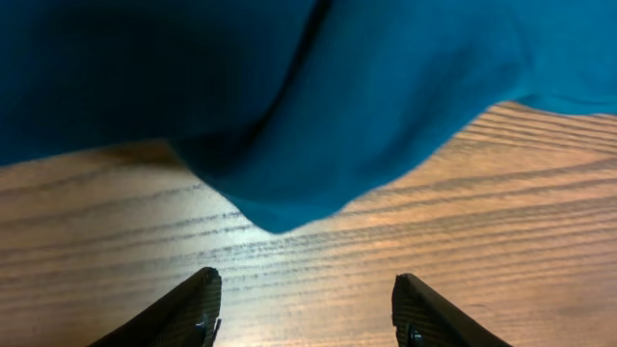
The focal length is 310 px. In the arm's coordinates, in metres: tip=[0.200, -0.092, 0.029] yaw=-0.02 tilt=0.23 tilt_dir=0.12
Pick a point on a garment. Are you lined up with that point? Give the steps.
Garment: at (303, 94)
Where the gripper would land: (285, 215)
Gap right in the image ≈ 0.007 m
Gap up in the image ≈ 0.049 m
Image right, in the arm's axes = (cos(yaw), sin(yaw)) = (cos(-0.02), sin(-0.02)) = (1.000, -0.020)
Image up, in the arm's axes = (-sin(yaw), cos(yaw)) = (0.020, 1.000)
Move = gap right × image right + gap up × image up = 0.007 × (1.000, -0.020) + 0.049 × (0.020, 1.000) = (0.008, 0.049) m
New position = tip + move = (0.200, -0.092) + (0.008, 0.049) = (0.208, -0.043) m
Distance to move = √(0.008² + 0.049²) = 0.050 m
Lined up (within 0.02 m)? 0.050 ≥ 0.02, so no
